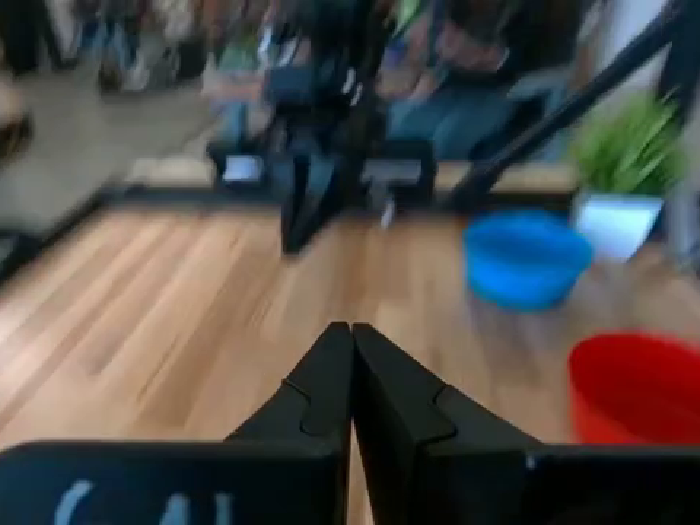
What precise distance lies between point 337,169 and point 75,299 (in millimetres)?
326

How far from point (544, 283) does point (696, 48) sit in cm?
31.7

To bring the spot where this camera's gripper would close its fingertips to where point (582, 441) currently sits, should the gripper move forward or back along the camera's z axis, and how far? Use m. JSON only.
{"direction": "forward", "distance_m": 0.217}

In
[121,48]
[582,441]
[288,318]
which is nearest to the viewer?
[582,441]

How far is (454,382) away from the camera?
0.380m

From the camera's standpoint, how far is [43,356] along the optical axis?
1.321 ft

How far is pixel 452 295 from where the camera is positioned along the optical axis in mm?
487

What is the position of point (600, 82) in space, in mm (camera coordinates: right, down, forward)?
(280, -203, 553)

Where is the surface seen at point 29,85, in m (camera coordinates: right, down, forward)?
(-3.403, -1.886, 4.744)

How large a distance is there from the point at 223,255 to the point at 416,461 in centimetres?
52.1

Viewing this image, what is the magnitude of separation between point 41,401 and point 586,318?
1.576ft

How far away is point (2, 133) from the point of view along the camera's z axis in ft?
11.487

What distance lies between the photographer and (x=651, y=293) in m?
0.491

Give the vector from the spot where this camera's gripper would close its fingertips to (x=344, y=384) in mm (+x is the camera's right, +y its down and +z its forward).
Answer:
(-3, -1, -36)

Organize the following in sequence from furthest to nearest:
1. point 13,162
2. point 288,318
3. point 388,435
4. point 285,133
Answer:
point 13,162
point 288,318
point 285,133
point 388,435

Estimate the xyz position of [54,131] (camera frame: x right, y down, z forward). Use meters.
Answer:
(-2.679, -1.186, 4.070)

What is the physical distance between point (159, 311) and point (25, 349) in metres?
0.123

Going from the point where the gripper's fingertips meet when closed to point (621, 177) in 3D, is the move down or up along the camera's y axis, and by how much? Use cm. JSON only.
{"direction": "up", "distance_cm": 10.6}

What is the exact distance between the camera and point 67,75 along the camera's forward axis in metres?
4.734

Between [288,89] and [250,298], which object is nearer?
[288,89]

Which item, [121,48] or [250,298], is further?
[121,48]

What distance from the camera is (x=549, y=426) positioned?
0.344m

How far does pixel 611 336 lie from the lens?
355 mm

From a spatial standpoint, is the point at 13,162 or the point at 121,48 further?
the point at 121,48

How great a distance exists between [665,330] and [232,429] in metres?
0.386

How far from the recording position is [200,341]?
0.422 metres

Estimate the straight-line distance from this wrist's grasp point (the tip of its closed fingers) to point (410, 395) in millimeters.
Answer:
39
